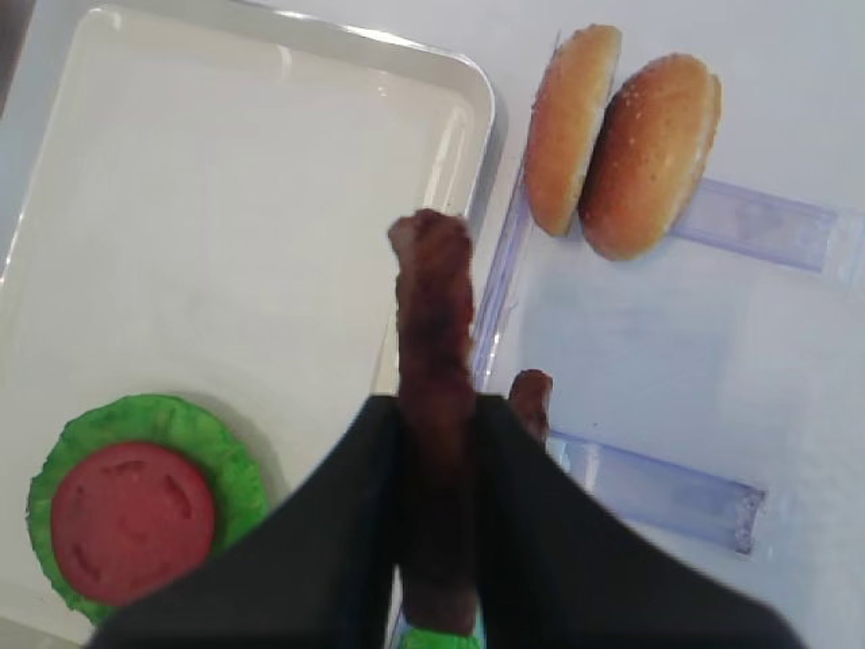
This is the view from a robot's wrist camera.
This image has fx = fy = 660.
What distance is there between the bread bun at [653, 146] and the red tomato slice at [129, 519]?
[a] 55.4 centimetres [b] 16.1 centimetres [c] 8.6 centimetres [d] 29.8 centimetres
d
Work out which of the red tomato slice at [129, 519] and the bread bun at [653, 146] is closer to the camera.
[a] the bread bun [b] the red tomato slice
a
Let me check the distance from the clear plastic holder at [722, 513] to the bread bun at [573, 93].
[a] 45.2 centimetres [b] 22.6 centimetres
b
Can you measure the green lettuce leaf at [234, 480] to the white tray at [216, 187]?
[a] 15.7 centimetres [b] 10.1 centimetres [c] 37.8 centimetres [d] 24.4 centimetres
a
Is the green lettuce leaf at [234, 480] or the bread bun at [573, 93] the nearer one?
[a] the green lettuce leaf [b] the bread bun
b
